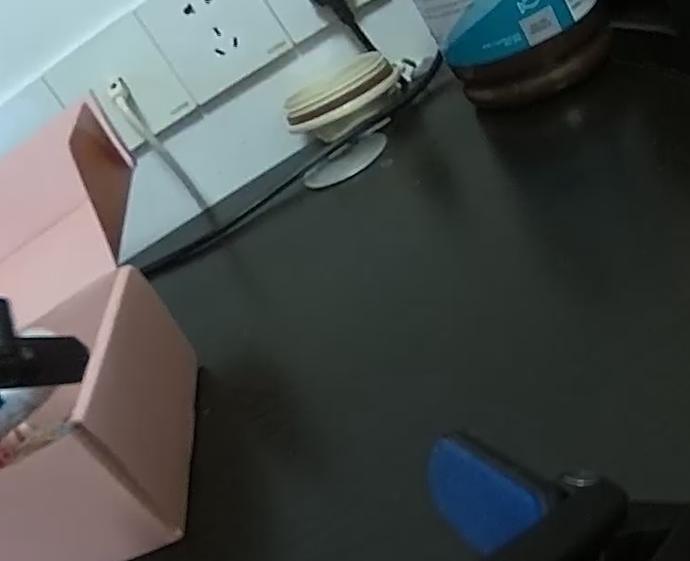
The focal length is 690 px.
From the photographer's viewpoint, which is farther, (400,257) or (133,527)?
(400,257)

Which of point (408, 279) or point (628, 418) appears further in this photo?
point (408, 279)

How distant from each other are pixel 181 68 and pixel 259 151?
8.7 centimetres

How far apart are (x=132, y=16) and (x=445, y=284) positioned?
1.091 ft

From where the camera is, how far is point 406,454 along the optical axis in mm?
201

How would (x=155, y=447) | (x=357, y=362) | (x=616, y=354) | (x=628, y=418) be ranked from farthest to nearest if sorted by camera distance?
(x=357, y=362) > (x=155, y=447) > (x=616, y=354) > (x=628, y=418)

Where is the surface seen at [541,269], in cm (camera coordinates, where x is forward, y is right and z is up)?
(23.9, 7.1, 0.4)

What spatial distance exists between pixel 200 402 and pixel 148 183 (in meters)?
0.272

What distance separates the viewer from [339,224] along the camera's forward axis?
14.24 inches

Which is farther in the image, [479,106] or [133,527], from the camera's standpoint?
[479,106]

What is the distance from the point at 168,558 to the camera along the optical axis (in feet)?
0.684

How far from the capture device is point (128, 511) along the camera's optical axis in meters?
0.203

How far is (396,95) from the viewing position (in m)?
0.455

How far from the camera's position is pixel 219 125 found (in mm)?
499

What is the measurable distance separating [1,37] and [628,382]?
1.574ft

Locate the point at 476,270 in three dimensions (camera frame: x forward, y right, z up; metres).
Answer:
(0.261, 0.051, 0.004)

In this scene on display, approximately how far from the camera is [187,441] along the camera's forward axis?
0.256 m

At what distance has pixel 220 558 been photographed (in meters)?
0.198

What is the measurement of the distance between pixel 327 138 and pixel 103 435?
1.017ft

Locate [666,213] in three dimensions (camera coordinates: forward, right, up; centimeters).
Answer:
(22.5, 11.7, 2.3)

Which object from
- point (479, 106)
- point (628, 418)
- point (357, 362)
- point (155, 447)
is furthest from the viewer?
point (479, 106)

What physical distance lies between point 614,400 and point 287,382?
132 millimetres

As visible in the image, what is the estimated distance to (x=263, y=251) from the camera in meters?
0.385
